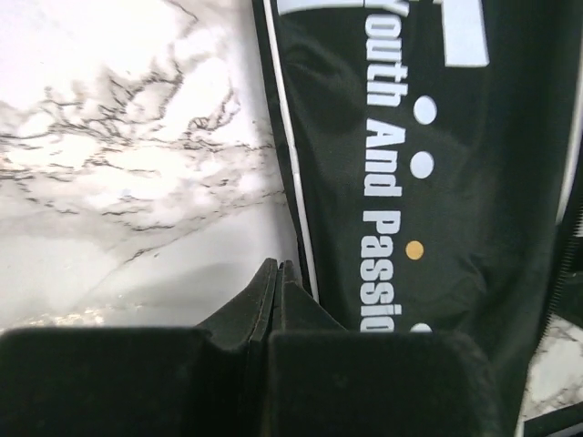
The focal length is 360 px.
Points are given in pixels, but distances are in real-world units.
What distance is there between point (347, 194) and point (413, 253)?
4.2 centimetres

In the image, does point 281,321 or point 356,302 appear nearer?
point 281,321

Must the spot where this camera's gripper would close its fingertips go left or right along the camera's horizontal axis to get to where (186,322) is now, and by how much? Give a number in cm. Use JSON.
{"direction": "left", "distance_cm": 4.5}

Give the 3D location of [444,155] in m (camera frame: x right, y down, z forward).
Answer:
(0.070, -0.031, 0.164)

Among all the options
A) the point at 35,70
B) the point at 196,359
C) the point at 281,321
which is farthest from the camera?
the point at 35,70

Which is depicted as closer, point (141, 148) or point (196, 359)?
point (196, 359)

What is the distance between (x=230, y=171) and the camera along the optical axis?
0.560 feet

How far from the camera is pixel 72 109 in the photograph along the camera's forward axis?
0.15 meters

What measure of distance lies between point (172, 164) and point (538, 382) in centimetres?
27.9

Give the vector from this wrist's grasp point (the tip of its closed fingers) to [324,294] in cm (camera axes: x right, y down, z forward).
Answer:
(2.0, 1.3, 0.8)

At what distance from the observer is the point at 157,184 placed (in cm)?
16.1

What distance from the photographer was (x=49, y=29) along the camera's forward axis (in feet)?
0.47

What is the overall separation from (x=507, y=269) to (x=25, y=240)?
0.22m

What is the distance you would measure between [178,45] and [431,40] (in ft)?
0.38

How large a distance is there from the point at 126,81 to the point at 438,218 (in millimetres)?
153

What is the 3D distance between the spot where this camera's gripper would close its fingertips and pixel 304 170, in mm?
42

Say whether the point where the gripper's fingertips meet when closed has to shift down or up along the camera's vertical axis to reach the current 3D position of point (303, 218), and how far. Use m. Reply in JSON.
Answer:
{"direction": "up", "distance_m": 0.021}

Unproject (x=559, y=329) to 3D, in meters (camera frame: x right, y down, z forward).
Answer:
(0.188, 0.075, 0.250)

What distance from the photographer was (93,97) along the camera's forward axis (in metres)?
0.15

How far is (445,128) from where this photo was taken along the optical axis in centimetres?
16.4

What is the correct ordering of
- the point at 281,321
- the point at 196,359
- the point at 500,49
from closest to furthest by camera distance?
the point at 196,359 < the point at 281,321 < the point at 500,49

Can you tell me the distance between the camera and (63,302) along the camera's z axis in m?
0.15

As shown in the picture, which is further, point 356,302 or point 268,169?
point 268,169

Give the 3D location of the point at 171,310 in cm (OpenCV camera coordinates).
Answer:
(-5.7, 4.1, 16.6)

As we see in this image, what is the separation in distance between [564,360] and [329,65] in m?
0.27

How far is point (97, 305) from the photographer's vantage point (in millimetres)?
156

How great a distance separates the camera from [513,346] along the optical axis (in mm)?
171
